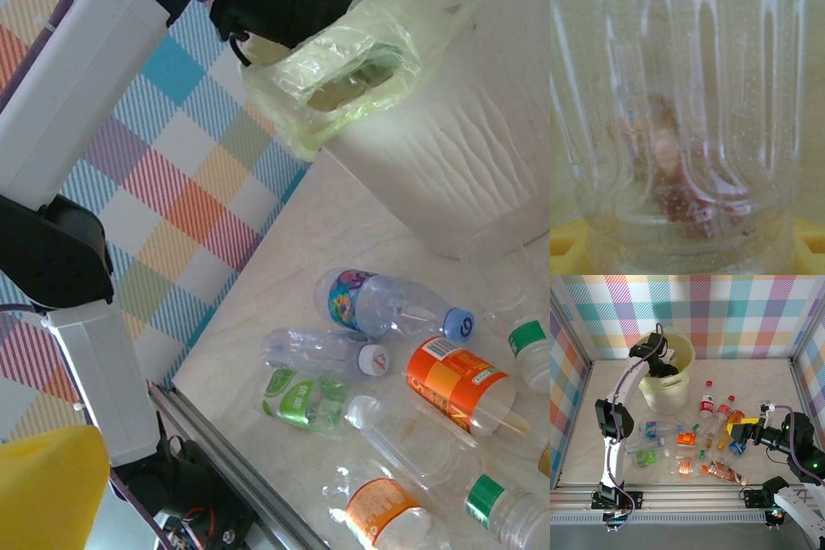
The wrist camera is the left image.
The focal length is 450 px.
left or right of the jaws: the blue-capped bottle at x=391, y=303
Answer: Right
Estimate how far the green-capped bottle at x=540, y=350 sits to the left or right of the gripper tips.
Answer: Right by 169 mm
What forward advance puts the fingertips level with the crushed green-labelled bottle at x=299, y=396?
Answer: 309 mm
